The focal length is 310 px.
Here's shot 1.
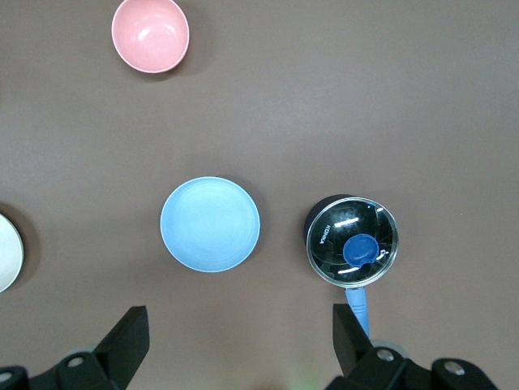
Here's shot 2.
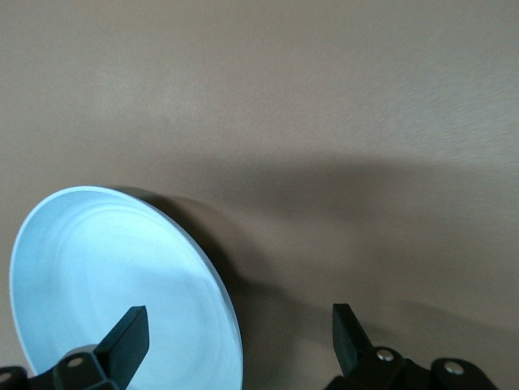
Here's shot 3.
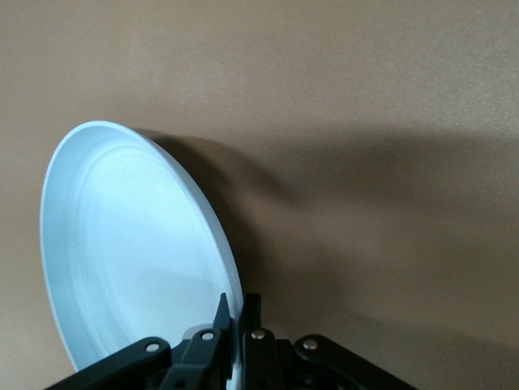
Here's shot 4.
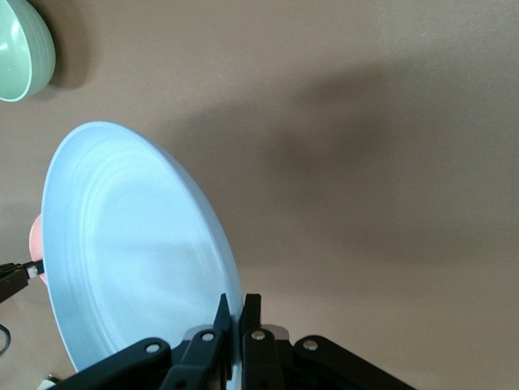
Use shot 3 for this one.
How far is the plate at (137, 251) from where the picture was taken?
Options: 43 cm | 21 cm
21 cm
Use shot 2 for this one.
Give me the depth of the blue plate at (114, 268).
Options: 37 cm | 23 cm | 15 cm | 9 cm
23 cm
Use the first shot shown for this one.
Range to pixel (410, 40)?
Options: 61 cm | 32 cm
61 cm
